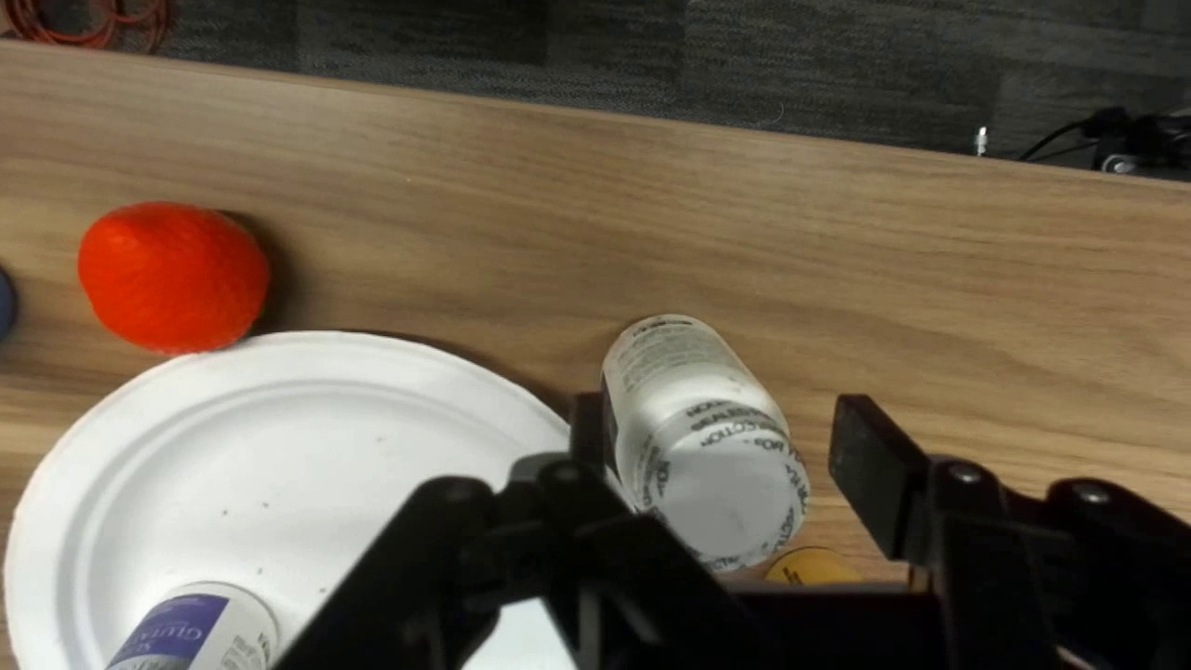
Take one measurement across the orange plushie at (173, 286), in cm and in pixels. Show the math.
True size ≈ 4.2 cm
Edges: (173, 203), (173, 355)
Size in pixels = 355 - 203 = 152 px
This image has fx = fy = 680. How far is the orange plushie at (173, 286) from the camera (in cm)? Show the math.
Distance from the camera = focal length · true size / size in pixels = 680 · 4.2 / 152 = 18.8 cm
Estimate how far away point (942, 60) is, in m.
1.281
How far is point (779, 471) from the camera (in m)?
0.155
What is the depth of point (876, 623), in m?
0.089
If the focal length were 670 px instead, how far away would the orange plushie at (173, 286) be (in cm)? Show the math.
Distance from the camera = focal length · true size / size in pixels = 670 · 4.2 / 152 = 18.5 cm
